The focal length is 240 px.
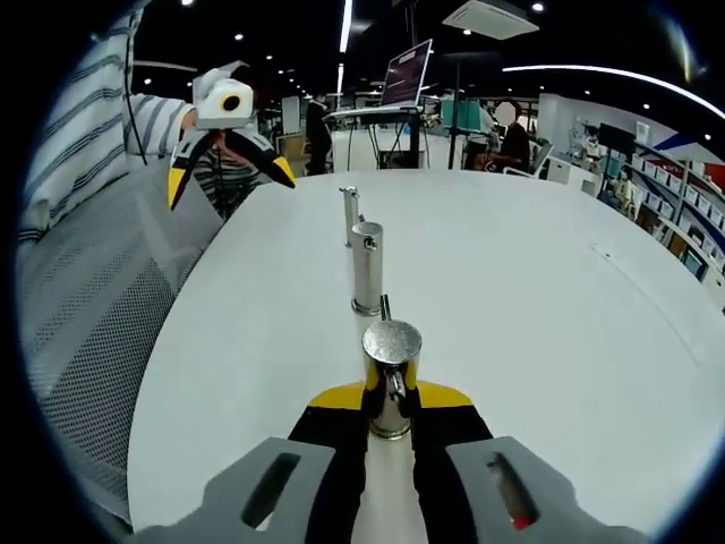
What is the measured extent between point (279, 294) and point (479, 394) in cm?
17.0

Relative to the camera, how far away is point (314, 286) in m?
0.202

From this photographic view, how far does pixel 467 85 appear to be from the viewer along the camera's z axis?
4.382 feet

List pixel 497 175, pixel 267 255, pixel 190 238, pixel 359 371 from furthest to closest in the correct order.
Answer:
pixel 497 175, pixel 190 238, pixel 267 255, pixel 359 371

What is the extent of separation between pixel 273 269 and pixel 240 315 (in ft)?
0.216

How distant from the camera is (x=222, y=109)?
183mm

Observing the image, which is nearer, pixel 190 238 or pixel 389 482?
pixel 389 482

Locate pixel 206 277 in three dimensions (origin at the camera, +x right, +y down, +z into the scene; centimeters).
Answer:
(-18.7, 0.0, 21.4)

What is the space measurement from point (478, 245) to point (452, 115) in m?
1.774

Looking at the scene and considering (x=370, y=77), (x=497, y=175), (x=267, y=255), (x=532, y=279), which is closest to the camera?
(x=532, y=279)

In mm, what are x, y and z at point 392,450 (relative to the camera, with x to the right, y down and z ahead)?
(7, 85, 96)

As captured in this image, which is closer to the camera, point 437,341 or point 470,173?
point 437,341

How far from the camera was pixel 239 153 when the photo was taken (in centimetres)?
25.3

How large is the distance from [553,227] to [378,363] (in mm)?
408

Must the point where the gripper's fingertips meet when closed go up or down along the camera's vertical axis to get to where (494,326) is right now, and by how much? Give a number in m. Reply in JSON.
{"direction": "up", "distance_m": 0.025}

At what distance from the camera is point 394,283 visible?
0.203m

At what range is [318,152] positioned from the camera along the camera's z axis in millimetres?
3037

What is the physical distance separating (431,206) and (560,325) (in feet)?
0.859

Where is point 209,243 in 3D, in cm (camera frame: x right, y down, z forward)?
(-26.1, -5.3, 30.3)

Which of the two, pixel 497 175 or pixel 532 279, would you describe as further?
pixel 497 175

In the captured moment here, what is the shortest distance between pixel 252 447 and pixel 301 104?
5.838 metres

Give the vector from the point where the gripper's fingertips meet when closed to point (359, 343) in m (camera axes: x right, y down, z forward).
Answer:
(-0.016, -0.018, 0.028)

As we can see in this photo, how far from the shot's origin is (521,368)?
0.129 meters

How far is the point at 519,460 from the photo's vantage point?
0.139ft

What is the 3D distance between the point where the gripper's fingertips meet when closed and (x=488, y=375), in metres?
0.065

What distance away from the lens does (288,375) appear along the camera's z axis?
0.430ft

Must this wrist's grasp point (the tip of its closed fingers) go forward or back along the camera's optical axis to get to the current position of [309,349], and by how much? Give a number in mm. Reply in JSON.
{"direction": "forward", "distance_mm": 22}
